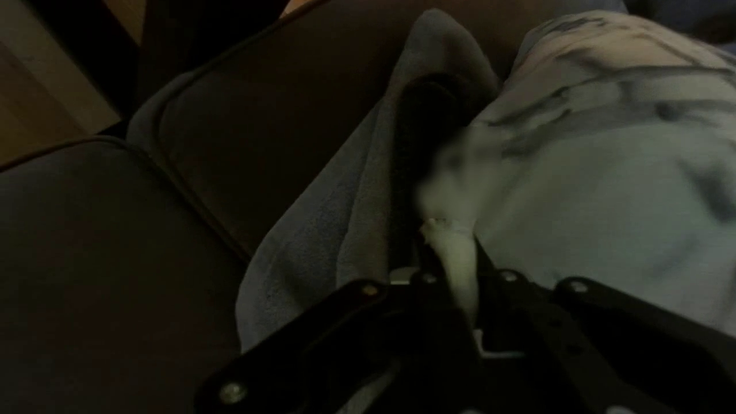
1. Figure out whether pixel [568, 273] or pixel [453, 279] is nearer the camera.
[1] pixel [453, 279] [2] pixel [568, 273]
1
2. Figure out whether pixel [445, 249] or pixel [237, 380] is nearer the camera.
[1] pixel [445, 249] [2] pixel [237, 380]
2
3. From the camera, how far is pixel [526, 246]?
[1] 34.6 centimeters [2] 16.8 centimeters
2
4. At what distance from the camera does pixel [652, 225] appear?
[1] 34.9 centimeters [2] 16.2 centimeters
2
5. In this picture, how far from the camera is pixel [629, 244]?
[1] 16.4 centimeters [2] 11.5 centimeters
1
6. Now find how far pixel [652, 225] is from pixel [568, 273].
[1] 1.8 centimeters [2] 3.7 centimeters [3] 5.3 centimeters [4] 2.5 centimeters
2
